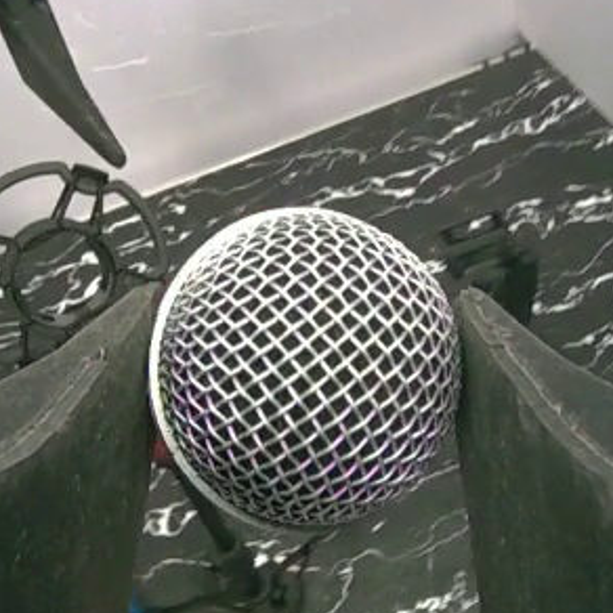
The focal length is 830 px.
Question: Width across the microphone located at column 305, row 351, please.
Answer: 48 mm

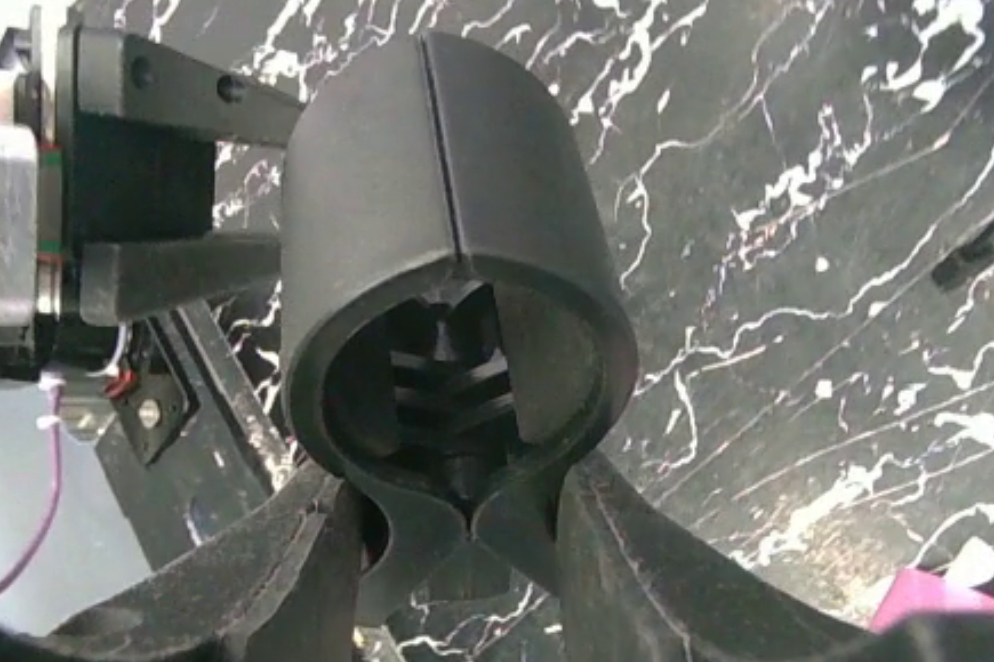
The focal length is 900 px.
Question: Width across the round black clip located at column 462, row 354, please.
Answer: 40 mm

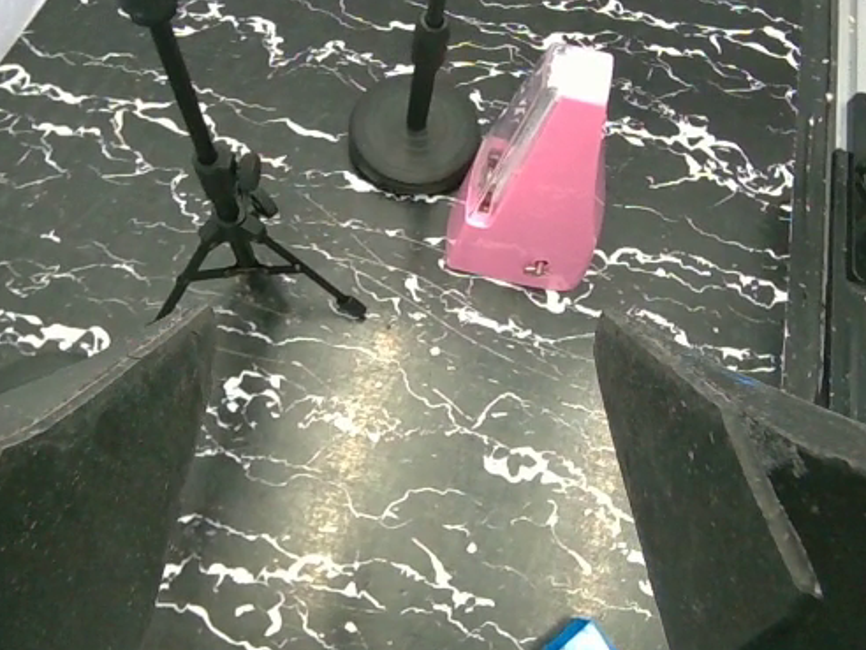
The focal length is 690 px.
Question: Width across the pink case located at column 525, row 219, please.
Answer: 87 mm

